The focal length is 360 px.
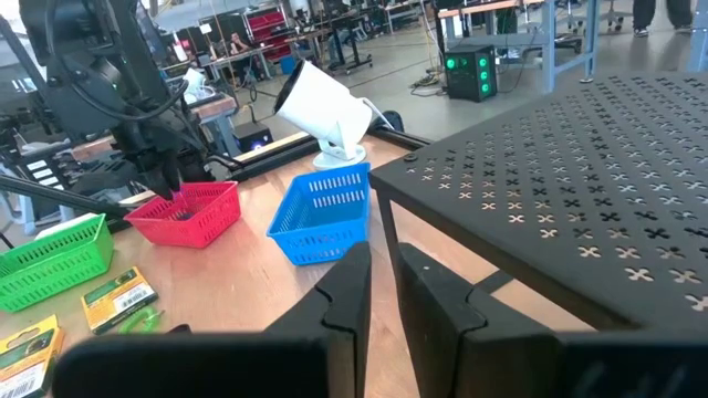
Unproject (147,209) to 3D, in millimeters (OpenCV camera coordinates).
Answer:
(-332, 21, 578)

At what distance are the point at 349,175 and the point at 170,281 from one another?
276 millimetres

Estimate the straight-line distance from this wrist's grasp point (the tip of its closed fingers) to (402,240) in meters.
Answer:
0.32

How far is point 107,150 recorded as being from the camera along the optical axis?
5.654ft

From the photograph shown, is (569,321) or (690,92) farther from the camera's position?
(569,321)

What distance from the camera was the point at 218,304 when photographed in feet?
1.32

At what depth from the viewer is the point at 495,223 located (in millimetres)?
155

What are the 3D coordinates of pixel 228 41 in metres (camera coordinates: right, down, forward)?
(-1.471, -1.838, 4.226)

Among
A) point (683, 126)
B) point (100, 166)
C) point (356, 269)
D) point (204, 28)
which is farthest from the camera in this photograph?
point (204, 28)

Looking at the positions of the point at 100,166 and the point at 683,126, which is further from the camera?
the point at 100,166

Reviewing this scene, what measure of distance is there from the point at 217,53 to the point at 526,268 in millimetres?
4726

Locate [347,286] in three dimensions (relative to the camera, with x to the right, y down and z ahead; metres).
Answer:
(-0.001, 0.019, 0.074)

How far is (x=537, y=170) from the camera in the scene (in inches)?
7.32

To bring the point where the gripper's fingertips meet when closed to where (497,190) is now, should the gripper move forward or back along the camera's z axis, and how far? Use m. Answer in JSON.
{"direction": "forward", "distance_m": 0.068}

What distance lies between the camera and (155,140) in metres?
0.47

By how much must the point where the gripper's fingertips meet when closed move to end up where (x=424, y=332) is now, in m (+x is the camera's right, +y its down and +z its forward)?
(0.005, 0.012, -0.030)

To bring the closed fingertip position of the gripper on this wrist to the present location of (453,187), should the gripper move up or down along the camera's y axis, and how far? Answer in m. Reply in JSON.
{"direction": "up", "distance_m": 0.023}

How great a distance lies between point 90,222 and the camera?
58.0cm

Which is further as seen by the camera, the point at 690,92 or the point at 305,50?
the point at 305,50

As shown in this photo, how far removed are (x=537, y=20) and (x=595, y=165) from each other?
3.73 meters

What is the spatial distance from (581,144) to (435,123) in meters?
3.13

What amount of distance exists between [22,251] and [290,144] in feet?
1.62

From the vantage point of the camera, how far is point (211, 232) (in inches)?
20.72

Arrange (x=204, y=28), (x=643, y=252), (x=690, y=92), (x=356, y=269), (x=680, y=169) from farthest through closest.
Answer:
(x=204, y=28) → (x=690, y=92) → (x=680, y=169) → (x=643, y=252) → (x=356, y=269)

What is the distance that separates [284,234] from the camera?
1.270ft

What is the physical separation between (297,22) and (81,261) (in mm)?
4619

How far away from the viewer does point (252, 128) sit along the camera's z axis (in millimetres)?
2605
